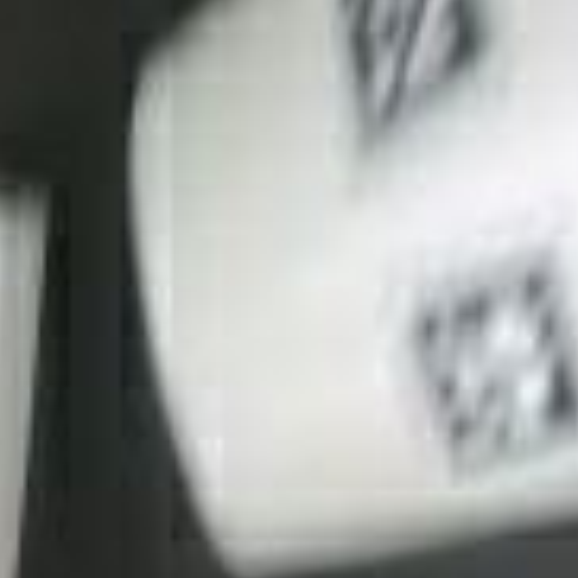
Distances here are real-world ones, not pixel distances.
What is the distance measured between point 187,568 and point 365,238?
9.4 cm

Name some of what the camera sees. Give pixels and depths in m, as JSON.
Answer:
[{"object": "blurred shade", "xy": [492, 79], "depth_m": 0.152}]

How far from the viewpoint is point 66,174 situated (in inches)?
9.14

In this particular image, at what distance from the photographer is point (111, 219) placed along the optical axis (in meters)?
0.232

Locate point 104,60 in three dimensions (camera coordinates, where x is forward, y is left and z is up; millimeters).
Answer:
(230, 43, 30)

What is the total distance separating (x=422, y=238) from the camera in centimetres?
15.7

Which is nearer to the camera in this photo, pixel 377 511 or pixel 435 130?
pixel 435 130

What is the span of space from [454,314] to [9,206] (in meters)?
0.104

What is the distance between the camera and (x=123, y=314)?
9.18 inches

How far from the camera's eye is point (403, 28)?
0.159 m

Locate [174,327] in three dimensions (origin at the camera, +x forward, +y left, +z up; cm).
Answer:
(17.1, 1.9, -0.4)

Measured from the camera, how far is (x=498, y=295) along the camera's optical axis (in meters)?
0.156

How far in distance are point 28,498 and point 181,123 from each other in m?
0.088

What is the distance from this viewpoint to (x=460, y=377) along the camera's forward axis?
16.2cm

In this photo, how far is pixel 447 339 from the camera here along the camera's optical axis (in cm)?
16.0

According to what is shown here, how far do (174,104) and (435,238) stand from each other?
0.049 meters

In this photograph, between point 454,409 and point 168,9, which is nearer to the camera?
point 454,409
